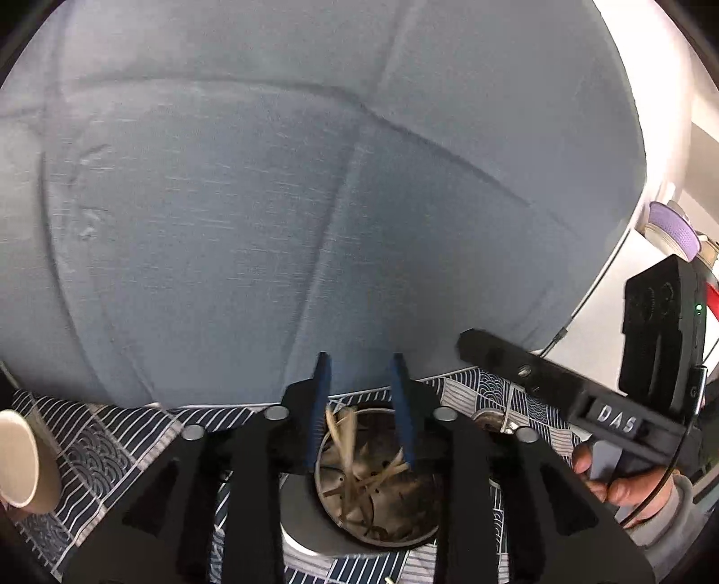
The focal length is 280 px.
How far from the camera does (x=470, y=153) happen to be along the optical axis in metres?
0.169

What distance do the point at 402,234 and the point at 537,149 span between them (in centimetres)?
15.6

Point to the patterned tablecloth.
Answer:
(116, 444)

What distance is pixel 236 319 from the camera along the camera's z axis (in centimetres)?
19.2

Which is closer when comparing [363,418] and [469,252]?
[363,418]

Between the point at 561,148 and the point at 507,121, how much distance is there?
102 millimetres

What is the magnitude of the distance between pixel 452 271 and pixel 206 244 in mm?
210

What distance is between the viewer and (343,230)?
17.7cm

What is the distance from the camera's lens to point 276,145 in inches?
4.87

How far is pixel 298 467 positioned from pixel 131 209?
152mm

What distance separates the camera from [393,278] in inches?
8.93

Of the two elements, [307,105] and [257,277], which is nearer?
[307,105]

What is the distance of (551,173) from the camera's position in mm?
212

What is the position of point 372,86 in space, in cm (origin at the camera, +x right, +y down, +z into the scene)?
(0.7, -11.1, 11.8)

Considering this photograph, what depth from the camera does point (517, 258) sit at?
286 millimetres

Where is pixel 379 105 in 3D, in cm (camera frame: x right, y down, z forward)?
(1.2, -10.3, 12.7)

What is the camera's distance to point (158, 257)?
13.5cm
